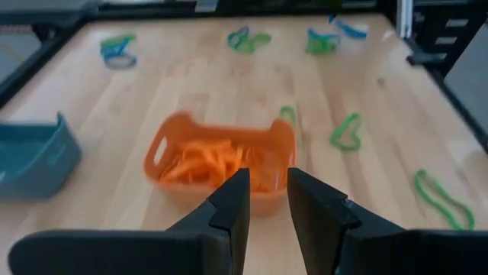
If I poke the dark teal basket near (41, 168) on its right side, will it slide toward the centre of the photo?

no

Would the dark teal basket near (41, 168) appear on the right or left if this photo were shown unmirrored?

left

